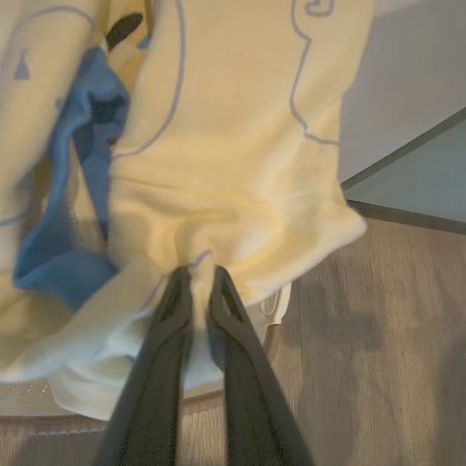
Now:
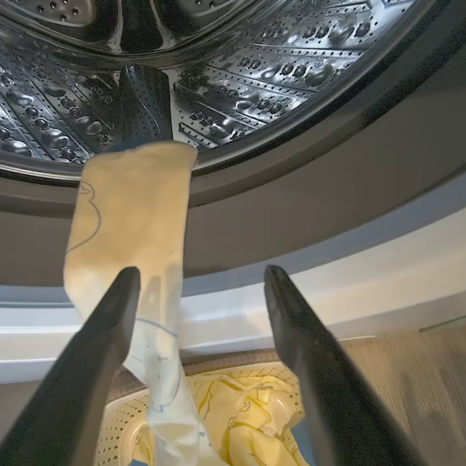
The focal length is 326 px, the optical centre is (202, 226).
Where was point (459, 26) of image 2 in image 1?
out of view
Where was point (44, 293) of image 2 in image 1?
out of view
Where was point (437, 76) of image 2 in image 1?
out of view
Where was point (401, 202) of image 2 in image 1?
out of view
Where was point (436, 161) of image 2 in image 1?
out of view
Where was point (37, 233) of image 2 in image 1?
out of view
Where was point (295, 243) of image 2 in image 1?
out of view
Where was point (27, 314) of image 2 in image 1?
out of view
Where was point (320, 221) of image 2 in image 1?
out of view
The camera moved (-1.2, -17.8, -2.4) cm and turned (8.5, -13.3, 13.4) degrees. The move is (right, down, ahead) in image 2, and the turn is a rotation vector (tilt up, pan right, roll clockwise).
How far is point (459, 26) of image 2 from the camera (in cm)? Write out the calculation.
Match in image 1: out of view, so can't triangulate
Depth by eye ≈ 12.7 cm
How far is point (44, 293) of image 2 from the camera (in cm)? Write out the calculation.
Match in image 1: out of view, so can't triangulate
Depth by eye ≈ 17.6 cm
